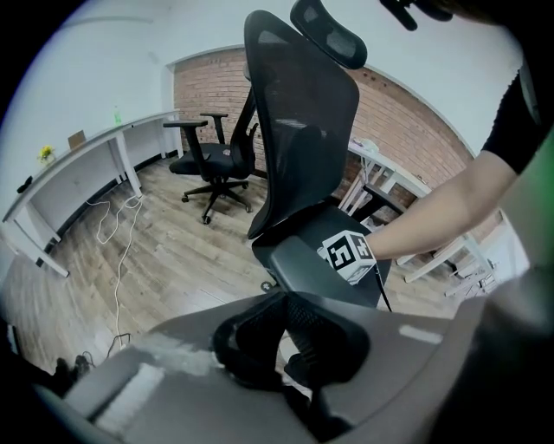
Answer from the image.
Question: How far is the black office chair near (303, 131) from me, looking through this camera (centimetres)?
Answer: The camera sees the black office chair near (303, 131) at a depth of 26.4 centimetres.

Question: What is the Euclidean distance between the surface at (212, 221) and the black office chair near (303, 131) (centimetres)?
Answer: The distance from the surface at (212, 221) to the black office chair near (303, 131) is 96.2 centimetres.

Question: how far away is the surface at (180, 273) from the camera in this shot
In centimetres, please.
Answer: Along the camera's viewing axis, the surface at (180, 273) is 67.4 centimetres out.

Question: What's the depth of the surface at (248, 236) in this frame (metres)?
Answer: The surface at (248, 236) appears at a camera distance of 0.402 metres.

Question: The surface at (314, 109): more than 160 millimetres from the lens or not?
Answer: Yes

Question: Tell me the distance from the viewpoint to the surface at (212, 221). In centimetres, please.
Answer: The surface at (212, 221) is at a depth of 98.5 centimetres.

